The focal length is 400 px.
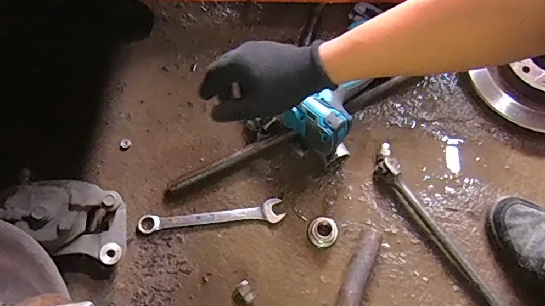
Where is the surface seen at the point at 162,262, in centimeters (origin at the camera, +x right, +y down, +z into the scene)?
(-15.1, 15.0, 56.4)

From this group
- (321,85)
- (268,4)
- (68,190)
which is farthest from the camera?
(268,4)

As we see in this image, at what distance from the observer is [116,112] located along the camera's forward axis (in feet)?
2.149

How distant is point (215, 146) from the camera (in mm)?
626

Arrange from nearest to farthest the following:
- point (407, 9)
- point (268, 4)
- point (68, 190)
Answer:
point (407, 9), point (68, 190), point (268, 4)

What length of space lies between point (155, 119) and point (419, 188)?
42.3cm

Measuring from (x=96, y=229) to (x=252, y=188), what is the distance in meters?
0.212

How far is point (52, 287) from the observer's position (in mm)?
326

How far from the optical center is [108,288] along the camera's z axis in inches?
21.78

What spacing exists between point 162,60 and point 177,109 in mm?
99

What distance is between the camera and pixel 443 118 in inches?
24.58

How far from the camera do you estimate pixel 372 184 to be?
59.1cm

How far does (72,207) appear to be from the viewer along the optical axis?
47.8cm

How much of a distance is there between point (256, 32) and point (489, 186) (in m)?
0.453

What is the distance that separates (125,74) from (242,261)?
1.206 ft

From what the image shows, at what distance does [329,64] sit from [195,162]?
0.983 ft

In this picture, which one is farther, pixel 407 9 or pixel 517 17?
pixel 407 9

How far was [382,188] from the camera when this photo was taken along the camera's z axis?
58.0 centimetres

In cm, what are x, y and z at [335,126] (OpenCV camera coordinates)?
(8.3, -3.4, 51.7)

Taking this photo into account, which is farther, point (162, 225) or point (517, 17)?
point (162, 225)

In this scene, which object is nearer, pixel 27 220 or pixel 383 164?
pixel 27 220

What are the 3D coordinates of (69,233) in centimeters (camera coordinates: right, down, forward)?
(-25.0, 10.0, 51.0)

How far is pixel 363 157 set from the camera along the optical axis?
23.83 inches
